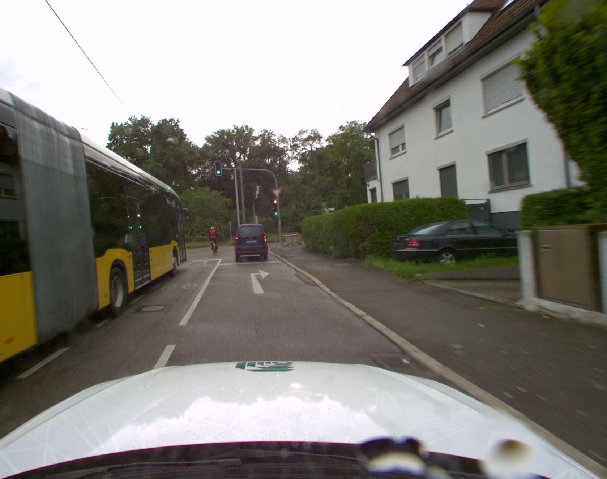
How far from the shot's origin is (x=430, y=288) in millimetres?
8410

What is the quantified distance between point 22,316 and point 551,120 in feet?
25.3

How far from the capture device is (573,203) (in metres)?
6.04

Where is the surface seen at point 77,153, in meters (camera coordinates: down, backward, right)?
(-1.33, -5.03, -3.53)

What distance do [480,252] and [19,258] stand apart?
10894 mm

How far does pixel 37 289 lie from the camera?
392 centimetres

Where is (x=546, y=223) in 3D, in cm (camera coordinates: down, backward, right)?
(-25, -588, 365)

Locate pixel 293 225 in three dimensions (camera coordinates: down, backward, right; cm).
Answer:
(-183, -4799, -158)

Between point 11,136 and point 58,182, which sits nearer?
point 11,136

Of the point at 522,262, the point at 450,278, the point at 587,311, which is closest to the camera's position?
the point at 587,311

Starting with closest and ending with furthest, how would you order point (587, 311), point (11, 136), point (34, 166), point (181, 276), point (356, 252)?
point (11, 136), point (34, 166), point (587, 311), point (181, 276), point (356, 252)

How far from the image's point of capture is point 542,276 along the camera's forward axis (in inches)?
225

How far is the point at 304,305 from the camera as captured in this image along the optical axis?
7.07 m

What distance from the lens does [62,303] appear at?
14.5 feet

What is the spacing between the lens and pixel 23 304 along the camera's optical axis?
11.9ft

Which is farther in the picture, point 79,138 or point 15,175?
point 79,138

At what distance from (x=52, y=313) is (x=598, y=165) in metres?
7.64

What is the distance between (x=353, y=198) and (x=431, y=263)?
141ft

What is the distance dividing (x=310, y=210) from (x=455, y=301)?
43905 mm

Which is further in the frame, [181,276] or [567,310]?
[181,276]

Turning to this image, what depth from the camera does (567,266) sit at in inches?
209

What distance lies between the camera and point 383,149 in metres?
21.7

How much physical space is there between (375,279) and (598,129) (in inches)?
219
